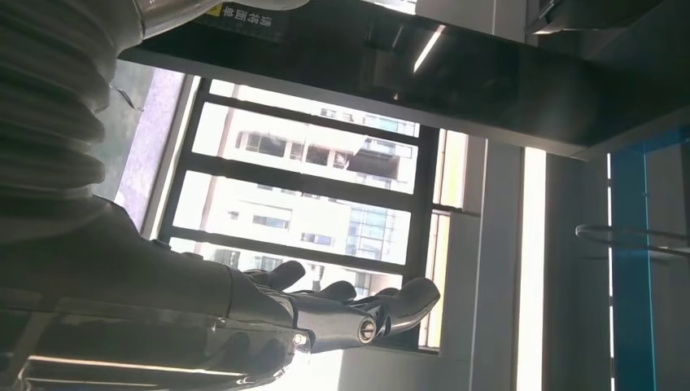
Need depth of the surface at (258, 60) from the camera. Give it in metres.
0.411 m.

